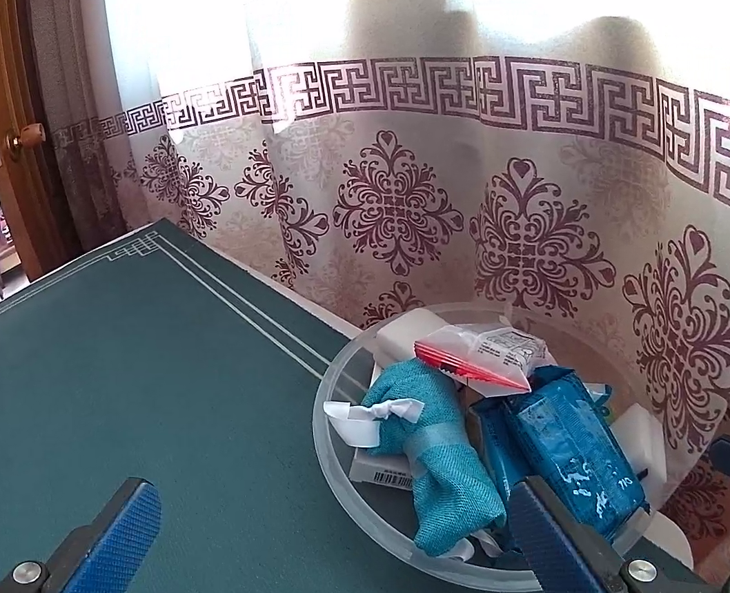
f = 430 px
Query: How far is it from the patterned curtain @ (541, 217) over to the bowl @ (334, 472) in inches?
Result: 8.5
Query: What distance is the surface at (194, 464) from the camera at in inches?
Result: 9.6
Query: Guess how far the surface at (12, 183) is from the lens. (in inches)
Result: 22.6
Query: Say the depth of the bowl @ (334, 472). (in inches)
Result: 7.9
Query: How far into the scene is the patterned curtain @ (541, 217), counting from the camera in inches?
Result: 10.9
Query: Which is closer: the surface at (255, 18), the surface at (256, 241)?
Result: surface at (255, 18)
